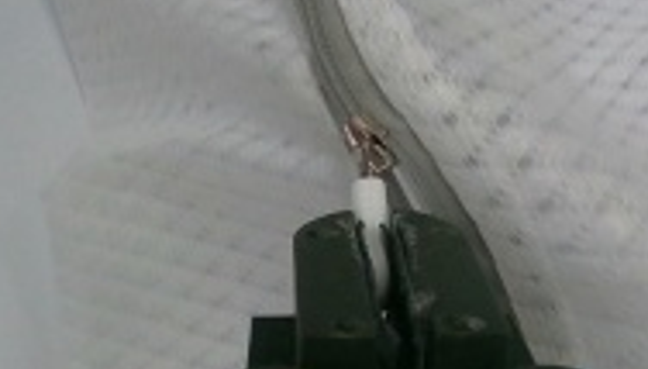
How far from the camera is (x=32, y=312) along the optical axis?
16.6 centimetres

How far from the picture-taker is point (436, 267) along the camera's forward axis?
9.0 cm

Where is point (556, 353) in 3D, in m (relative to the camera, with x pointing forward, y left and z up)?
(0.127, -0.040, -0.029)

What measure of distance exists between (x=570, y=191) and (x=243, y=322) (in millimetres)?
68

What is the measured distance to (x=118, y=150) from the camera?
182 mm

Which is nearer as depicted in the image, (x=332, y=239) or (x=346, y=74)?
(x=332, y=239)

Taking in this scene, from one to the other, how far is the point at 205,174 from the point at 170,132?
0.015m

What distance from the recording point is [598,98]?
16.0 centimetres

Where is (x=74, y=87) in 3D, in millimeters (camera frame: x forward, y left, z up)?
(199, 65, 25)

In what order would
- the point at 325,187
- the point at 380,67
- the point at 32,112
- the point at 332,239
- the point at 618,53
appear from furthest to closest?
the point at 32,112, the point at 618,53, the point at 325,187, the point at 380,67, the point at 332,239

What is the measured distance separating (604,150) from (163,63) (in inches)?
3.83

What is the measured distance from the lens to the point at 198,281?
6.23 inches

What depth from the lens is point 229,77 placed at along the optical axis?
160 millimetres

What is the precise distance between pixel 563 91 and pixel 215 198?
7.8 centimetres

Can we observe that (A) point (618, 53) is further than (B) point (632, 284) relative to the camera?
Yes

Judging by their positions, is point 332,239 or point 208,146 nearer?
point 332,239

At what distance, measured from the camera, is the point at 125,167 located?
17.8cm

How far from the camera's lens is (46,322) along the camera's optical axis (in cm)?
16.3

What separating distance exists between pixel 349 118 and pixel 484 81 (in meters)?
0.041

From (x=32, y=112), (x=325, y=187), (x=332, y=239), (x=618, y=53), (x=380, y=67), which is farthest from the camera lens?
(x=32, y=112)

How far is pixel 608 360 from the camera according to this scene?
134 mm

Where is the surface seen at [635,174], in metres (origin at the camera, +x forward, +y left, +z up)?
(0.149, -0.062, 0.002)
